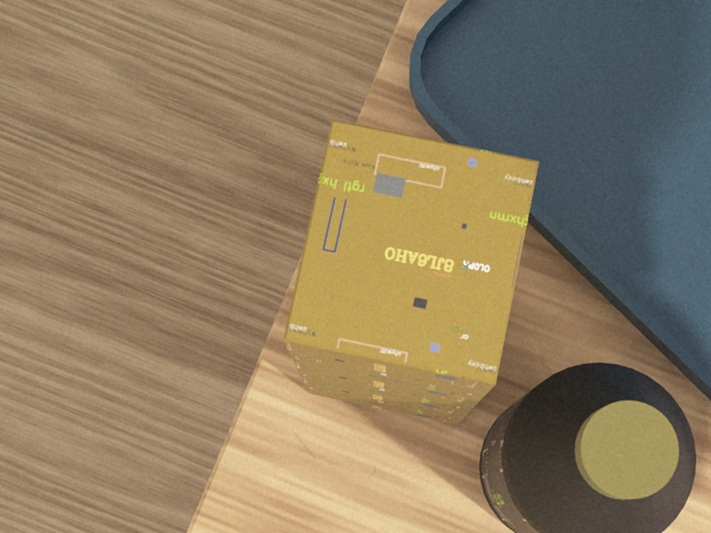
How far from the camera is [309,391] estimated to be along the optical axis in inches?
24.10

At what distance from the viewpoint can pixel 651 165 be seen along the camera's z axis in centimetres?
64.0

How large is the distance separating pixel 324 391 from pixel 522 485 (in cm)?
13.1

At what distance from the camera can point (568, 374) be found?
1.634ft

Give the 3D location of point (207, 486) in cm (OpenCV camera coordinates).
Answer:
(-6.3, 9.5, 62.2)

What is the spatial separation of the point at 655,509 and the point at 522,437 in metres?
0.05

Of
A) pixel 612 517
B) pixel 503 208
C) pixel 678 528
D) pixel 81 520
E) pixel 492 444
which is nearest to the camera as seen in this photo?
pixel 503 208

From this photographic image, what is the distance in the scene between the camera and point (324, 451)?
62.3cm

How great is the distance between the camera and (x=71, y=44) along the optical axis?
1415 millimetres

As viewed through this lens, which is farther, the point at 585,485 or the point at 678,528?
the point at 678,528

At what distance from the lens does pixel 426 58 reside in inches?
25.56

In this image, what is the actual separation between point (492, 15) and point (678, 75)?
3.43 inches

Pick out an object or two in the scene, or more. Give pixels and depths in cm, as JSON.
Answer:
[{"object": "box", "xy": [408, 272], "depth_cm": 43.8}]

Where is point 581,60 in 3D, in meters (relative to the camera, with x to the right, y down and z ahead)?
(0.101, -0.092, 0.649)

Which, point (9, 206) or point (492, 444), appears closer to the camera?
point (492, 444)

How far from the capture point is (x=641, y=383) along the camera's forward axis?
49.2 centimetres

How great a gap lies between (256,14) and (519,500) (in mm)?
992

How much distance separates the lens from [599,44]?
2.132ft
